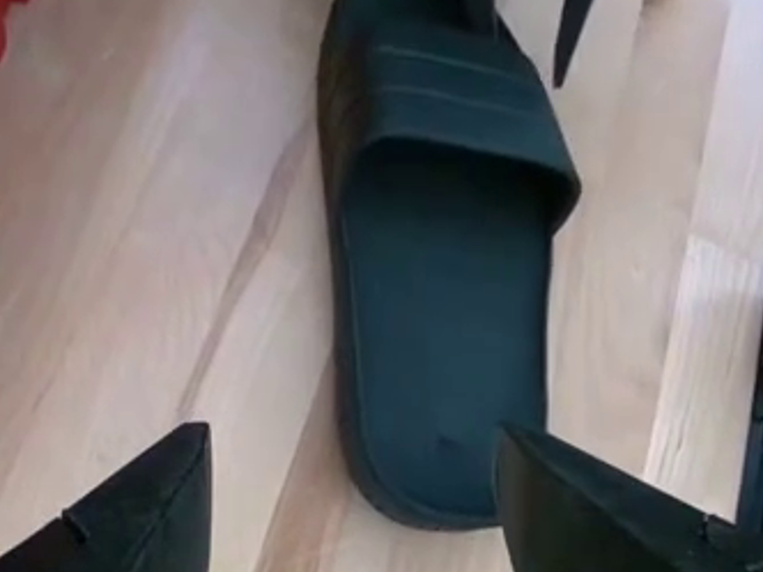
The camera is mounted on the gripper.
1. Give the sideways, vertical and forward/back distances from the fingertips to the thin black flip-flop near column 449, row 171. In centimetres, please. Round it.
5 to the right / 1 up / 21 forward
